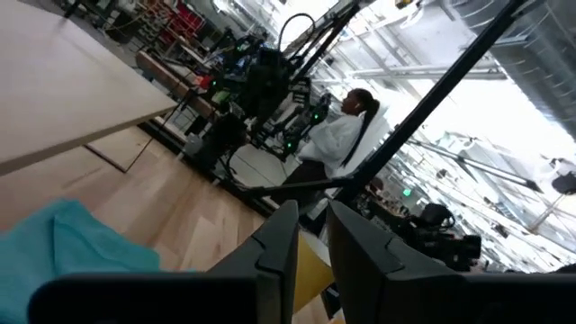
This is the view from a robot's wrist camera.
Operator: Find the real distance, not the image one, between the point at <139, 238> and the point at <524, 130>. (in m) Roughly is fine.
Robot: About 4.00 m
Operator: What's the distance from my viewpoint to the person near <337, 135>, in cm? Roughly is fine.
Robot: About 189 cm
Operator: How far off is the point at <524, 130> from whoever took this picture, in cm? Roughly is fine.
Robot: About 320 cm
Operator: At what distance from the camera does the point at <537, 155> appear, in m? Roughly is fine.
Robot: About 3.37 m
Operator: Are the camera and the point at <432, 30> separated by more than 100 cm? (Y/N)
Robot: Y
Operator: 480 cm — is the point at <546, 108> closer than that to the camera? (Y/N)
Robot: Y
